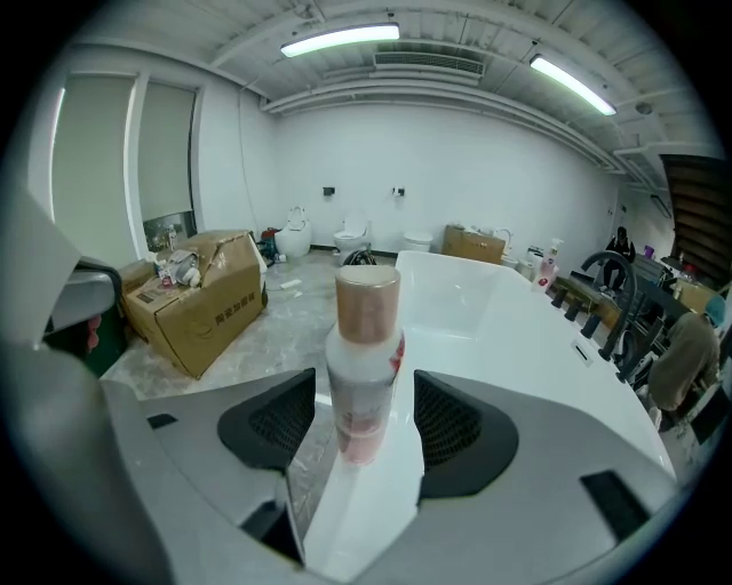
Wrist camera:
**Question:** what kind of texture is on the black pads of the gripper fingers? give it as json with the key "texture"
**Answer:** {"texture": "mesh-like grid"}

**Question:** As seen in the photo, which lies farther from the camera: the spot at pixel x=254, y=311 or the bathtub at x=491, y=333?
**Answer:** spot at pixel x=254, y=311

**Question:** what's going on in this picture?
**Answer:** a gripper is positioned around a bottle with a pinkish cap on the rim of a white bathtub, in a room with toilets along the far wall and cardboard boxes on the floor.

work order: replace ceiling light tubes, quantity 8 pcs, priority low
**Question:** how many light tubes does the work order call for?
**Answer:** the work order calls for 8 pcs.

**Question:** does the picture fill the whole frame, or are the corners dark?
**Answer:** the corners are dark because the wide fisheye view is roughly circular.

